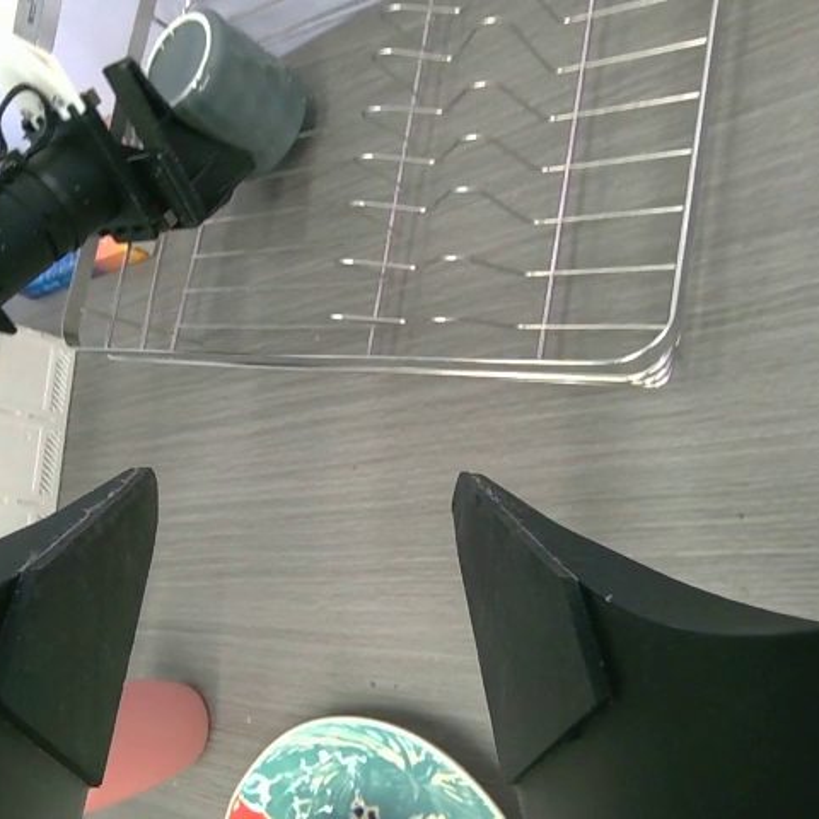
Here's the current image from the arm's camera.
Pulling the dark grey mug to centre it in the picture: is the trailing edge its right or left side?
left
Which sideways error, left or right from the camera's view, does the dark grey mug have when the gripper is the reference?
left
